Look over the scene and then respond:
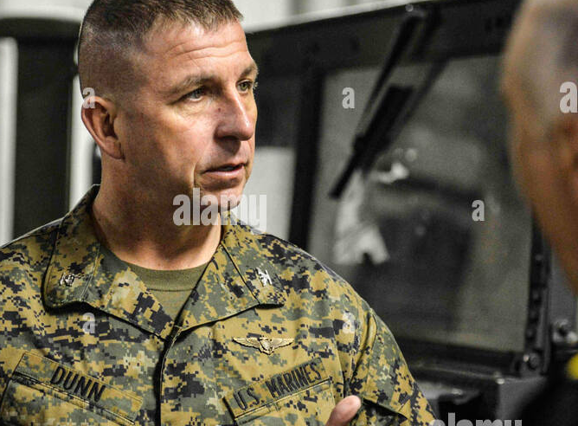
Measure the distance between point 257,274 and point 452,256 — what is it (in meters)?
0.93

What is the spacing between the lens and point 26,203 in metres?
3.50

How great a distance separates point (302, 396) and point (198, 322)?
0.62ft

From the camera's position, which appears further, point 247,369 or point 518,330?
point 518,330

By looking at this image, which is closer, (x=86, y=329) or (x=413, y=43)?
(x=86, y=329)

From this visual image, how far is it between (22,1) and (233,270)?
12.0ft

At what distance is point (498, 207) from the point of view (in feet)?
8.21

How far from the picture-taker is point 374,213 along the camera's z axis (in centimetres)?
282

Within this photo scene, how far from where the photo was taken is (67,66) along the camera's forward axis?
3399 mm

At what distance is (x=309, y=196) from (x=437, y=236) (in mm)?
439

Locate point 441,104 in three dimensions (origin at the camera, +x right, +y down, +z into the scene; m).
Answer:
(0.34, -0.24, 2.64)

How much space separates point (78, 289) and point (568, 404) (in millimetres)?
1000

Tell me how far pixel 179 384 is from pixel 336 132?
1427 mm

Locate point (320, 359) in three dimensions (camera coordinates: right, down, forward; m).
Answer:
(0.05, 0.22, 1.72)

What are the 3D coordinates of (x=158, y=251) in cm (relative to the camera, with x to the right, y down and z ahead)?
(-20, 6, 176)

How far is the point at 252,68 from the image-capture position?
1.81m

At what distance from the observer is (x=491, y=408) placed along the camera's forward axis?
90.9 inches

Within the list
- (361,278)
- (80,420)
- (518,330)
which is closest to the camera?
(80,420)

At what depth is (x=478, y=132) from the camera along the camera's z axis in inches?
101

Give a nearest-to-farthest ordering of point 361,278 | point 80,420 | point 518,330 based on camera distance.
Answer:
point 80,420, point 518,330, point 361,278

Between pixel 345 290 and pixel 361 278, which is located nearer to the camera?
pixel 345 290

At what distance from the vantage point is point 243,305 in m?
1.73

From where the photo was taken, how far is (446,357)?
8.33 ft
